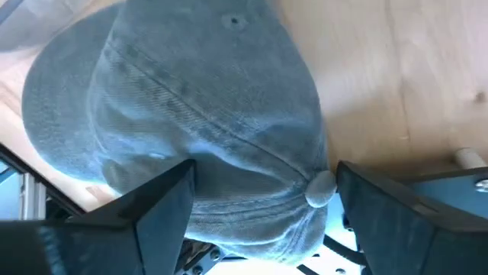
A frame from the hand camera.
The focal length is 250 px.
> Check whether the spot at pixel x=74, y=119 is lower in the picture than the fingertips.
no
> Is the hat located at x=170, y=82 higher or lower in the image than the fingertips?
higher
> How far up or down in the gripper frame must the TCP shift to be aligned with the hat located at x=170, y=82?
up: 1.6 inches
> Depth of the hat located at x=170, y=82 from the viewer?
around 4.0 inches
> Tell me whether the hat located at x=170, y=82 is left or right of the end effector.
left
